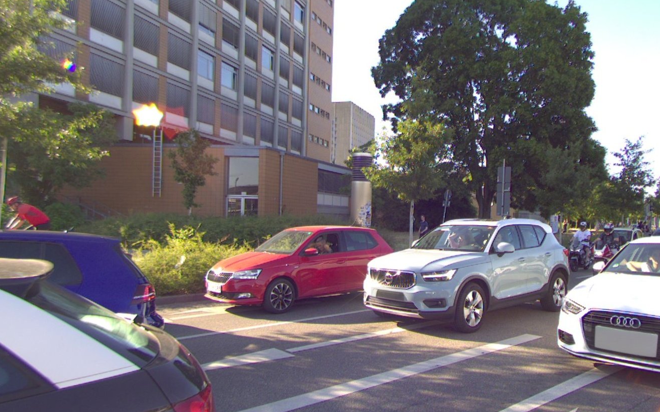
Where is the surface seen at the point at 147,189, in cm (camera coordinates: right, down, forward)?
(-1047, -89, 2965)

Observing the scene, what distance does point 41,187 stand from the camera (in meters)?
27.1

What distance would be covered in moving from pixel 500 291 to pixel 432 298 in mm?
1361

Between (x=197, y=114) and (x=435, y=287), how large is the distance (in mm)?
37670

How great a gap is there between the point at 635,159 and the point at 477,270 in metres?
30.6

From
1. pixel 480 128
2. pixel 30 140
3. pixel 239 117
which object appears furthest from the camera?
pixel 239 117

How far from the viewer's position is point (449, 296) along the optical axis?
6712 millimetres

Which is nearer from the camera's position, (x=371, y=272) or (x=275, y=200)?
(x=371, y=272)

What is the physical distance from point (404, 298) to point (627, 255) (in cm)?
306

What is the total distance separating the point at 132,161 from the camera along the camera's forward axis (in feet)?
98.2

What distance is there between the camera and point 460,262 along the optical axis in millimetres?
6915

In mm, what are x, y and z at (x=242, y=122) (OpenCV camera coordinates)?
(-8046, -7417, 47113)

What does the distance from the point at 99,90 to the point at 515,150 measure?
2759cm

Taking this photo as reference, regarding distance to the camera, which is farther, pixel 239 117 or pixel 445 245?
pixel 239 117

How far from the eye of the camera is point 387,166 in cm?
1613

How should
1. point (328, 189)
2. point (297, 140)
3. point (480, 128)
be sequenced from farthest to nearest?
point (297, 140)
point (328, 189)
point (480, 128)

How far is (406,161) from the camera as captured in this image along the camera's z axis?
50.2 ft

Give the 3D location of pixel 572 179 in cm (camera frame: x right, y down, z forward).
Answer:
(1173, -121, 2341)

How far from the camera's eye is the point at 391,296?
721 cm

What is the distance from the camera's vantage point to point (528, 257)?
7930 millimetres

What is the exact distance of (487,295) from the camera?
715cm

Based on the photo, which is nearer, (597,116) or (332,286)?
(332,286)

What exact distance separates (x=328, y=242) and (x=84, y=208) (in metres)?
20.9
